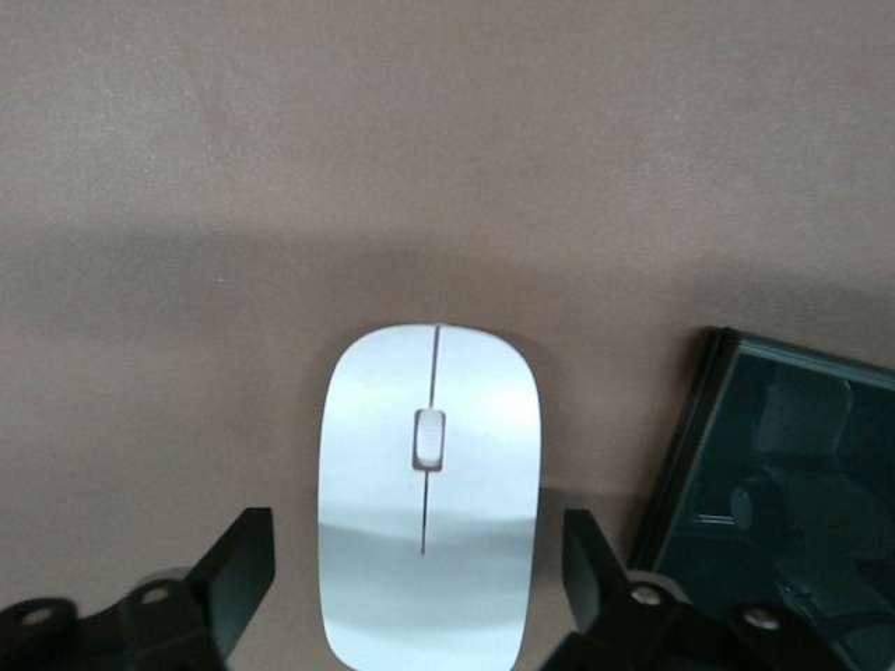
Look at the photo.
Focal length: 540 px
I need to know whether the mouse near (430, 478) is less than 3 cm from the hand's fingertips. Nope
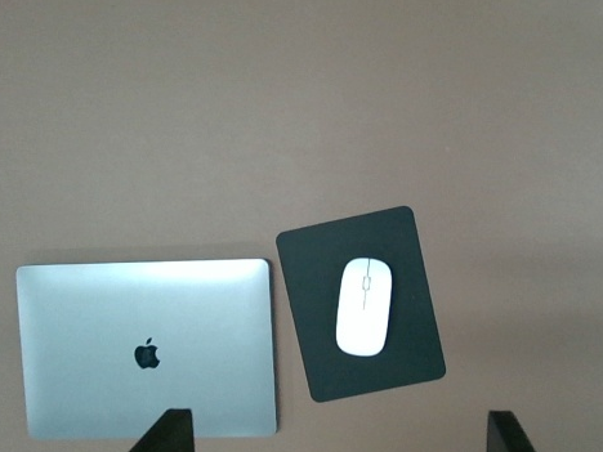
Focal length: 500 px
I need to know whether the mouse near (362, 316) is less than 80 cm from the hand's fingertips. Yep
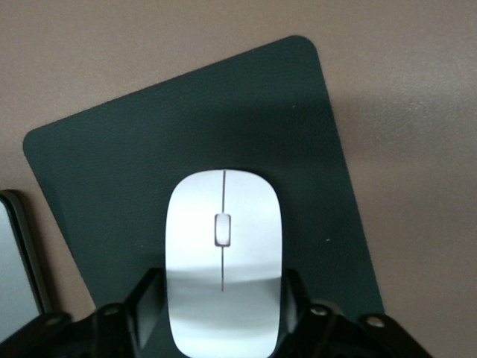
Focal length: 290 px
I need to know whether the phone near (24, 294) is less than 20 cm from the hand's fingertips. Yep
